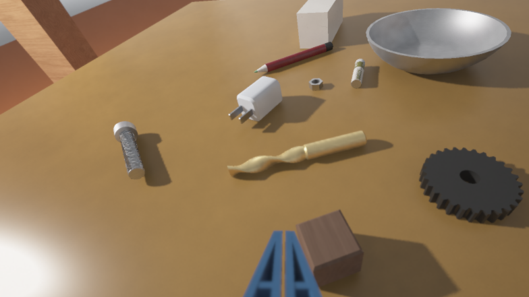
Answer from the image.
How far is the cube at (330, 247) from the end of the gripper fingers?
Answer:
0.036 m
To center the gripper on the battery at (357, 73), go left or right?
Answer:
right
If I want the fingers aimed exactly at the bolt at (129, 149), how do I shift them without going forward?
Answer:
left 0.131 m / up 0.014 m
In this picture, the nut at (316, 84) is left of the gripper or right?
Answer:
right
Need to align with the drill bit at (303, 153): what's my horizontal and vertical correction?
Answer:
right 0.014 m / up 0.015 m
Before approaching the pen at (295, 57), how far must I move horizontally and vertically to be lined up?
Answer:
right 0.013 m / up 0.107 m
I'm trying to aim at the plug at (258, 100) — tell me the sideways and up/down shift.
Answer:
left 0.024 m / up 0.055 m
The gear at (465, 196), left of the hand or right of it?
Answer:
right
